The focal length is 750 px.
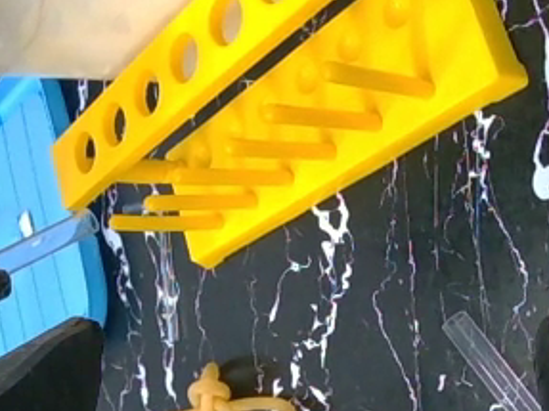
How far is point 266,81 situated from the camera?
413 millimetres

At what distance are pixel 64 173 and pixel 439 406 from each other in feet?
0.765

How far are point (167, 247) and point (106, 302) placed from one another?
0.083 metres

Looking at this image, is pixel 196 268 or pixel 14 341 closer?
pixel 196 268

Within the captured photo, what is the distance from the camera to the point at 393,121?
1.134 ft

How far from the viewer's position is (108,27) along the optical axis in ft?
1.185

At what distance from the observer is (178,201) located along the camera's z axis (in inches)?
15.60

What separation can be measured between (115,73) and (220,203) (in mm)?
90

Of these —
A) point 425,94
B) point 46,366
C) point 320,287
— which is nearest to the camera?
point 46,366

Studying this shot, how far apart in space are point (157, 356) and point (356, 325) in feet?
0.611

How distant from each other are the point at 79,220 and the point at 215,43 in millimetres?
122

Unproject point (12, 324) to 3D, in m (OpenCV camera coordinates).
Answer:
(-0.227, 0.104, 0.664)

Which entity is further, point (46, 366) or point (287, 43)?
point (287, 43)

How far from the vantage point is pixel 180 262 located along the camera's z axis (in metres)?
0.495

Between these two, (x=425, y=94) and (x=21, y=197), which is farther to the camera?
(x=21, y=197)

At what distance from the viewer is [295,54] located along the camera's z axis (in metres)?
0.395

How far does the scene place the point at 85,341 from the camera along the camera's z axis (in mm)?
141

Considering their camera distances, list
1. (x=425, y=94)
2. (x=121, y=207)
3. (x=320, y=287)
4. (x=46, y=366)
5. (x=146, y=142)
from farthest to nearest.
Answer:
1. (x=121, y=207)
2. (x=320, y=287)
3. (x=146, y=142)
4. (x=425, y=94)
5. (x=46, y=366)

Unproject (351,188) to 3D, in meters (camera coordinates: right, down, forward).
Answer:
(0.040, -0.008, 0.385)

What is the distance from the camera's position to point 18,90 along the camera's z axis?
0.640 meters

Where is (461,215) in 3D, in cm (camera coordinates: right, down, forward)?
(8.5, 0.5, 33.5)

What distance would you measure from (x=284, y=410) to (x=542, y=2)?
0.249 metres

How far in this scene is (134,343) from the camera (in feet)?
1.761
